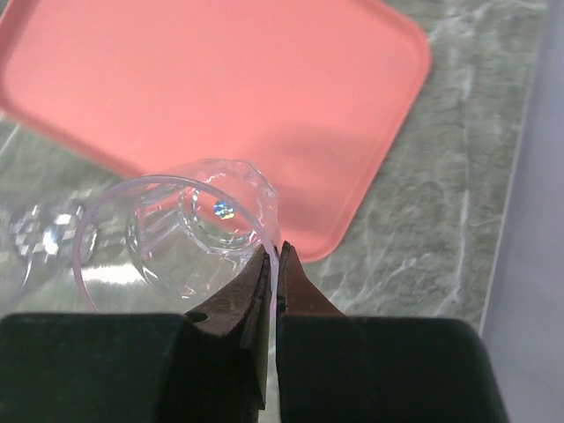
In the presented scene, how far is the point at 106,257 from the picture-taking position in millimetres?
282

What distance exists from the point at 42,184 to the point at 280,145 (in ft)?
0.639

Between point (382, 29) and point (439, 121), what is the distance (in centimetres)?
9.3

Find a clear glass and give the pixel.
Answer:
(174,231)

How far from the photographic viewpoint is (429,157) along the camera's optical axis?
306mm

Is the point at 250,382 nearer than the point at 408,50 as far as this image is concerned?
Yes

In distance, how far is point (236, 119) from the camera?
28.5 cm

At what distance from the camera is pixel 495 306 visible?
326 mm

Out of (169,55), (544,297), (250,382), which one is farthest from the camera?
(544,297)

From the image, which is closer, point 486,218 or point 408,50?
point 408,50

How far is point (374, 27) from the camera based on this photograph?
0.952 ft

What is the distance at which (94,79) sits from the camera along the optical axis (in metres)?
0.273

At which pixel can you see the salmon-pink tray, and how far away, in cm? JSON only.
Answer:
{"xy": [220, 88], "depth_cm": 28.2}

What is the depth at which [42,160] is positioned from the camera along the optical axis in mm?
275

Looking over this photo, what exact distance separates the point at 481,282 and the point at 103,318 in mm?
351

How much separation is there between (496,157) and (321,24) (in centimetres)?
19.5

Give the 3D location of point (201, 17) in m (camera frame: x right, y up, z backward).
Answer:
(-0.070, 0.155, -0.277)

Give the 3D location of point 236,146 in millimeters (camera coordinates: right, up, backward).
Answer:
(-43, 52, -286)

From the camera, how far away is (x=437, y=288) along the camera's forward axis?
0.315 m
